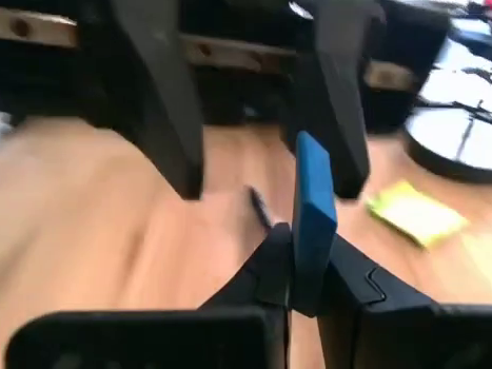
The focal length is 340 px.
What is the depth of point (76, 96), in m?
0.110
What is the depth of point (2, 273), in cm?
28.0
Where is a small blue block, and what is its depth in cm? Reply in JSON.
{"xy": [314, 215], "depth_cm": 7.0}
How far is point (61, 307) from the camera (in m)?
0.258
